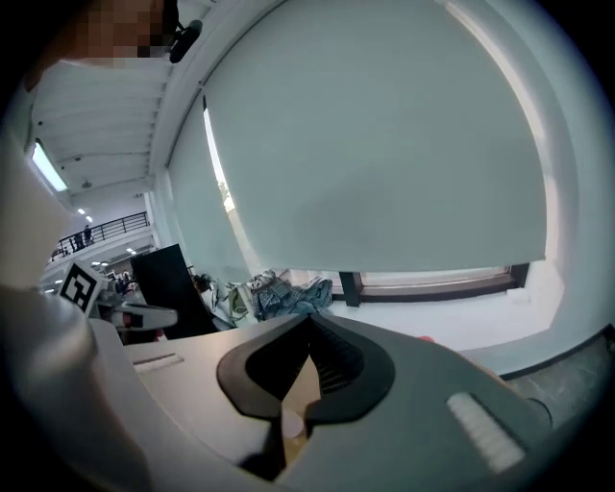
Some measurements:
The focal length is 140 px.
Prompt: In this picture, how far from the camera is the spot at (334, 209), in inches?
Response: 24.5

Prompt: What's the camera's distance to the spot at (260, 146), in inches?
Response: 28.2

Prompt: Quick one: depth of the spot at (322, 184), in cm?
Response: 61.5

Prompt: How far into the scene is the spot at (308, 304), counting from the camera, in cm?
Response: 72.7

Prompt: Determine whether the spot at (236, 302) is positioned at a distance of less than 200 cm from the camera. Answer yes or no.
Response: yes

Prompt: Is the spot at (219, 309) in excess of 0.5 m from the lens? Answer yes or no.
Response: yes

